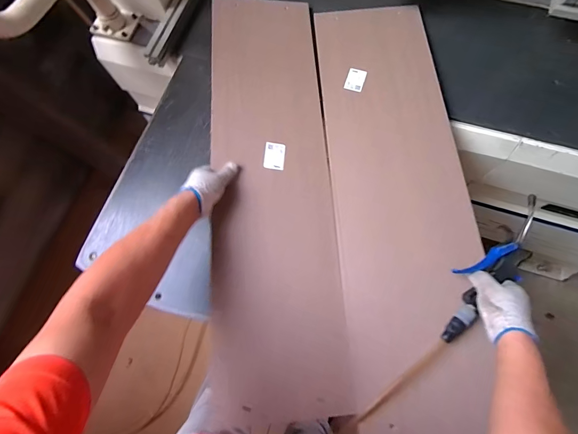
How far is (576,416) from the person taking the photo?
126.8cm

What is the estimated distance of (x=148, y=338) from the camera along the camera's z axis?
1.392 metres

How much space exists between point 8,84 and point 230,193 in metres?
1.026

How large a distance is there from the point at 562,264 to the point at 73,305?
1.718m

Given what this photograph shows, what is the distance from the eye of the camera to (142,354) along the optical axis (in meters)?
1.400

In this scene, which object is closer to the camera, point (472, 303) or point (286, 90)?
point (472, 303)

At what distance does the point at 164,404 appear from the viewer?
1.325 metres

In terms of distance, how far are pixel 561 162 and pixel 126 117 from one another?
1766 millimetres

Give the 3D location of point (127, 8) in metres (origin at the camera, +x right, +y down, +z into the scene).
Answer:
(-0.431, -0.556, 0.818)

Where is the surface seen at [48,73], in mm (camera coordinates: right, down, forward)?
(-924, -553, 1189)

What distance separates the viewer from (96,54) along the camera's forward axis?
87.7 cm

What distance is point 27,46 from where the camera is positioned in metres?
1.060

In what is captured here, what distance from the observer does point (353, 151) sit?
700 millimetres

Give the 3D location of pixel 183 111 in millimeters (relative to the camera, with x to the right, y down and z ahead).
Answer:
(-259, -259, 767)

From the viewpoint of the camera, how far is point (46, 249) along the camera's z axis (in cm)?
151.2

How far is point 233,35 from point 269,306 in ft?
2.120

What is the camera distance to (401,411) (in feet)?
1.841

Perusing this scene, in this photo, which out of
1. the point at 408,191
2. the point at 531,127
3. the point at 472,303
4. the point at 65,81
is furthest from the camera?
the point at 65,81

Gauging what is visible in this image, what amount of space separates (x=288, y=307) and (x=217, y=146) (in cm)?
35.6

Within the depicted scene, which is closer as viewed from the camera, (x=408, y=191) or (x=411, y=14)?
(x=408, y=191)

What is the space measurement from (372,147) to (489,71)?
18.38 inches

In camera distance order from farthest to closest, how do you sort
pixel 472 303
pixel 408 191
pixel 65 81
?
pixel 65 81 > pixel 408 191 > pixel 472 303

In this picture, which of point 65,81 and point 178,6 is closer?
point 178,6
